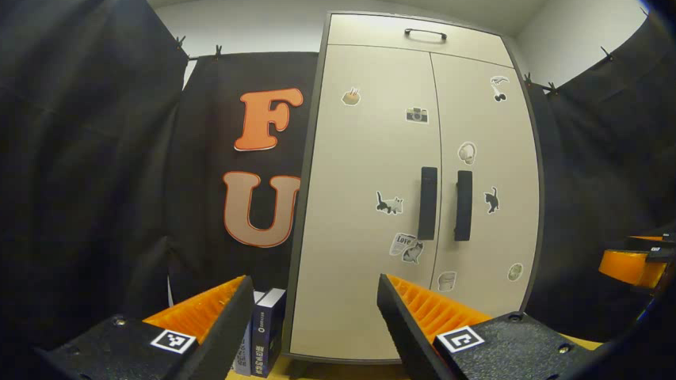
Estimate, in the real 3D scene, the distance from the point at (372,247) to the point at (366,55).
approx. 19.0 in

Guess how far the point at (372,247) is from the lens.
approx. 18.0 in

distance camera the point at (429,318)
approx. 4.0 in

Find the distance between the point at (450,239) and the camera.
approx. 17.8 in

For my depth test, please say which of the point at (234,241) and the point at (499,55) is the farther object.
the point at (234,241)

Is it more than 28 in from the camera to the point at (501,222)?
no

